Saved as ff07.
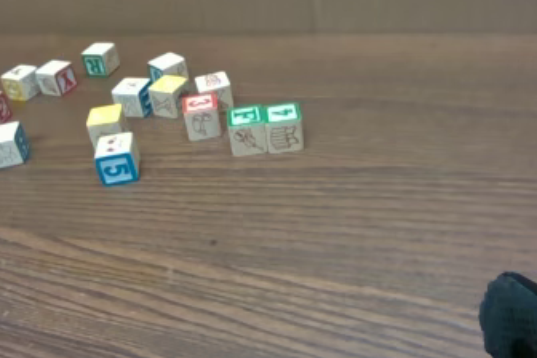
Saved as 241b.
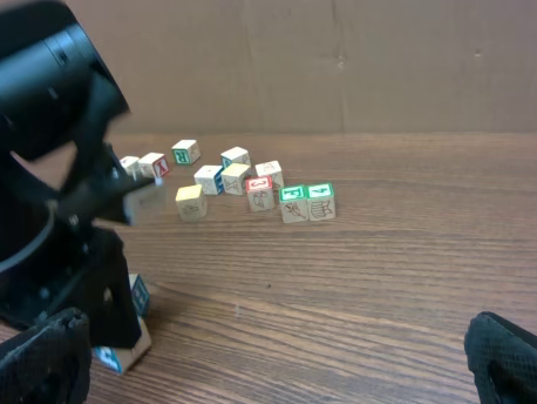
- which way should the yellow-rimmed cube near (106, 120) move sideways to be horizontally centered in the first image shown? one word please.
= right
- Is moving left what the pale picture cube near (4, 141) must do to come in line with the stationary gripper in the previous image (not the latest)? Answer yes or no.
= No.
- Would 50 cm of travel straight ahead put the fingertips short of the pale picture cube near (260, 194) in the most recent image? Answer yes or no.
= No.
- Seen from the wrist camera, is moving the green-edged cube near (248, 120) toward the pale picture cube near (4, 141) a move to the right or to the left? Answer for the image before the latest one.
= left
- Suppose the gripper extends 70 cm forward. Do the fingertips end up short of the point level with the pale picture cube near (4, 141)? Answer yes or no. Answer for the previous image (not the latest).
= No.
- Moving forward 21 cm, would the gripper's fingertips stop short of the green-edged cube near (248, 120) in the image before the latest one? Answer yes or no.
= Yes.
